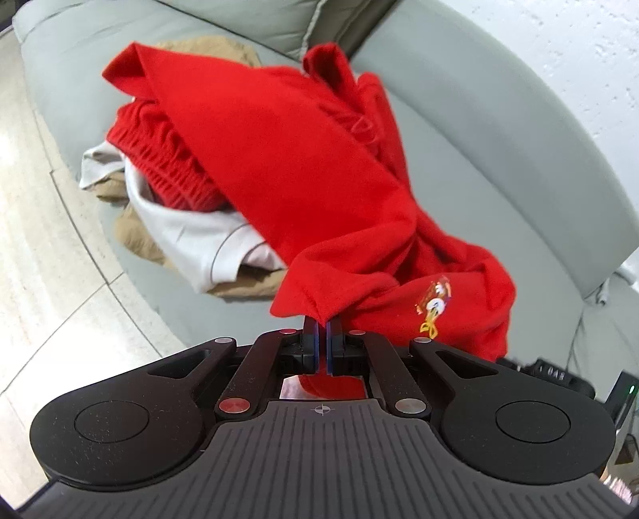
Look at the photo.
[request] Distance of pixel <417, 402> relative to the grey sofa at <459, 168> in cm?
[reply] Approximately 61.2cm.
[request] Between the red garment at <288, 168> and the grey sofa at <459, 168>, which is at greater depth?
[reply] The grey sofa.
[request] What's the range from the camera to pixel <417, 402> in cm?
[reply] Approximately 6.3cm.
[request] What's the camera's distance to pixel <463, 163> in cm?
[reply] Approximately 58.8cm.
